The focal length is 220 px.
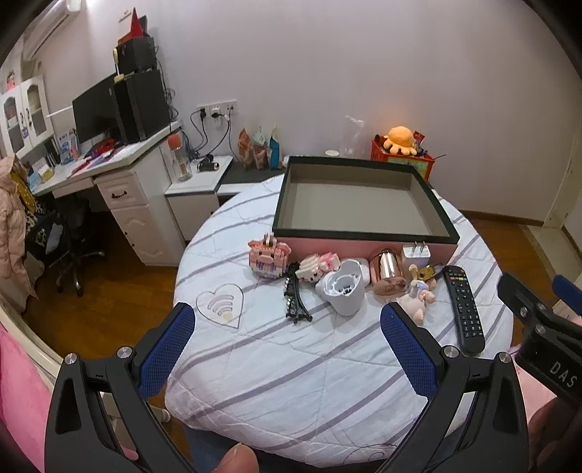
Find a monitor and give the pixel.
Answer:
(95, 109)

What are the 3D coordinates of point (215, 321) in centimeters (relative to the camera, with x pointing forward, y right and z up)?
(25.7, -8.7, -10.1)

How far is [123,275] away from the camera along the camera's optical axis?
47.37 inches

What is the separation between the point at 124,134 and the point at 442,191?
2.072 meters

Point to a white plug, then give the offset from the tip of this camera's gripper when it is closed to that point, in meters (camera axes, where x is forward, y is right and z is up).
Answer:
(415, 253), offset (0.135, 0.175, 0.016)

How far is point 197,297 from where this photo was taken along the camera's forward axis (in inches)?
11.08

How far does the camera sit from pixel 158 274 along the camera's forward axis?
3.981 ft

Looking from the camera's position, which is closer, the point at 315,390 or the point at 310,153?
the point at 315,390

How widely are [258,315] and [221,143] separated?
1240mm

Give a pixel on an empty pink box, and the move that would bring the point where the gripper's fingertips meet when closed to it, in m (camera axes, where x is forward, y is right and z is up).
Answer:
(364, 247), offset (0.162, 0.107, 0.024)

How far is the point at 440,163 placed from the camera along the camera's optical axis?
46.90 inches

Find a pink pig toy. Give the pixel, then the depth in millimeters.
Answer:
[413, 307], 219 millimeters

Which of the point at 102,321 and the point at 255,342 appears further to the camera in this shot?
the point at 102,321

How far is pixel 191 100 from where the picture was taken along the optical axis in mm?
1051

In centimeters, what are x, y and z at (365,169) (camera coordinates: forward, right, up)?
(45.1, 17.3, 15.3)

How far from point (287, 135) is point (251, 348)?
1206 millimetres

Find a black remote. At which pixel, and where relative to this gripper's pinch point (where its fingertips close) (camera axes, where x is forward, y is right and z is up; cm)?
[464,309], offset (9.5, 24.7, -6.2)

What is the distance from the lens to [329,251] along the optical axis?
30.2 centimetres

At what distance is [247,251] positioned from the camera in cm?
34.0

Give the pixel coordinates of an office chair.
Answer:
(69, 240)

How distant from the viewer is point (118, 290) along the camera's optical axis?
44.06 inches

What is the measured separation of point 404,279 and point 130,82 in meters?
1.257

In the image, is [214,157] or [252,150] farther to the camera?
[214,157]
